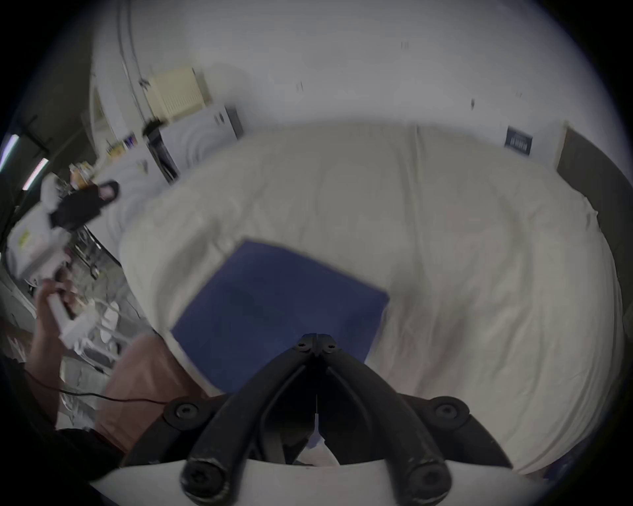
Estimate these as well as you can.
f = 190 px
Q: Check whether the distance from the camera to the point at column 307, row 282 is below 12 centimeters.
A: No
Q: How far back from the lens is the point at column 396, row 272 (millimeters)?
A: About 222 millimeters
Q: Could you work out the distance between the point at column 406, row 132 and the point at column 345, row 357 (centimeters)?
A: About 66.2 centimeters
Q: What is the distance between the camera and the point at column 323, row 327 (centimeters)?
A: About 19.7 centimeters
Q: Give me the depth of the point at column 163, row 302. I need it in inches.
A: About 10.8 inches
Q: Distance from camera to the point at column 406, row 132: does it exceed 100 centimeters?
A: No
